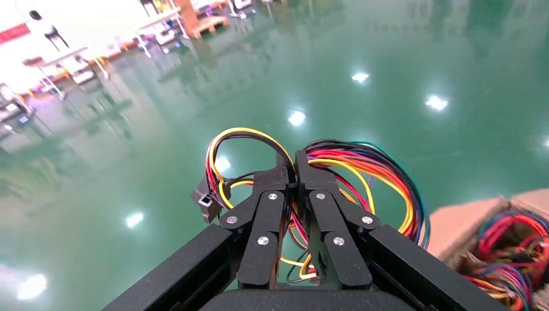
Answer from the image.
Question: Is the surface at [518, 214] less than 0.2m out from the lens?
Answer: no

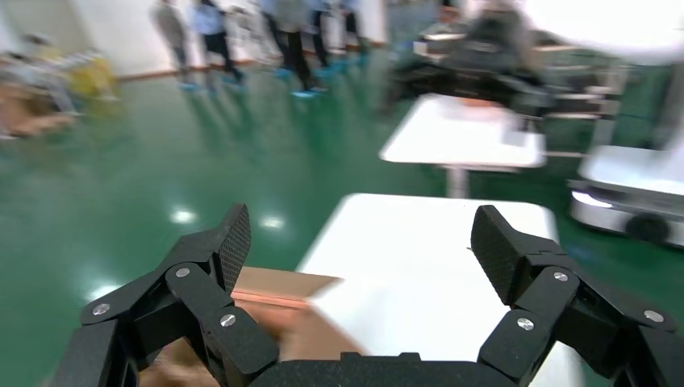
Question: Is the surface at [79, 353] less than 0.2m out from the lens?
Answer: yes

